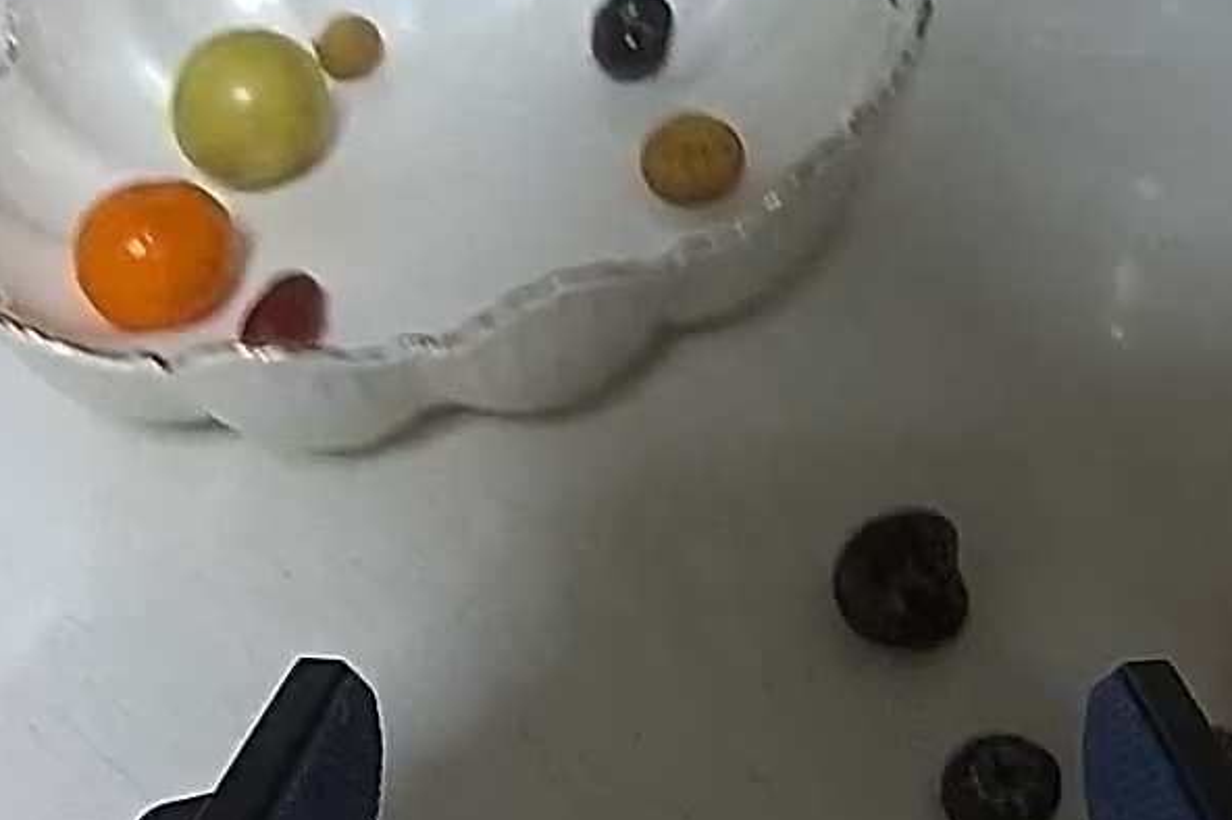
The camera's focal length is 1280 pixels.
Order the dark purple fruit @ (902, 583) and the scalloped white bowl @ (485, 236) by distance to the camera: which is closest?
The dark purple fruit is in front.

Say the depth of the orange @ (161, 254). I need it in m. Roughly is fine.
0.31 m, roughly.

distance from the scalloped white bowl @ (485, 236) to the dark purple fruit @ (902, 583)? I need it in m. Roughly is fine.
I'd say 0.17 m.

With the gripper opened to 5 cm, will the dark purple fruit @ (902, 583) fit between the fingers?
Yep

